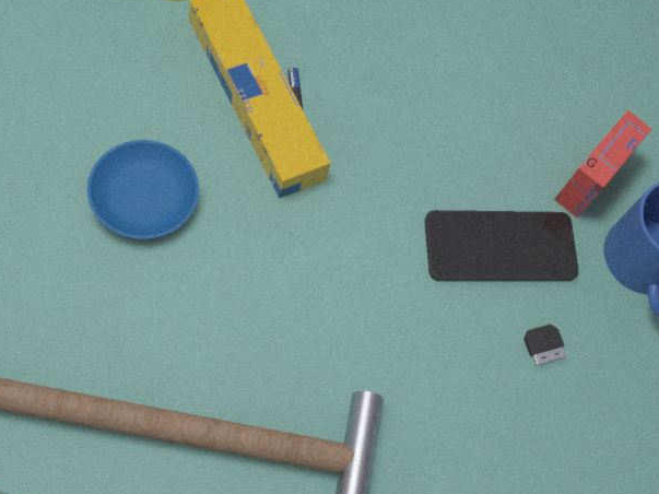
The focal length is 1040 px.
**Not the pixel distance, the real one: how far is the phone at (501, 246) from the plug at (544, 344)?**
They're about 9.8 cm apart.

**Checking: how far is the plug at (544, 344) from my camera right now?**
About 90.8 cm.

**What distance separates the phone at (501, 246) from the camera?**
The phone at (501, 246) sits about 93.8 cm away.

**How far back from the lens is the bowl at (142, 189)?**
I'd say 91.8 cm.

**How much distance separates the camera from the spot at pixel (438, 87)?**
Maybe 100.4 cm.

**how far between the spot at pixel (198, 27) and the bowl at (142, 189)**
About 16.8 cm.

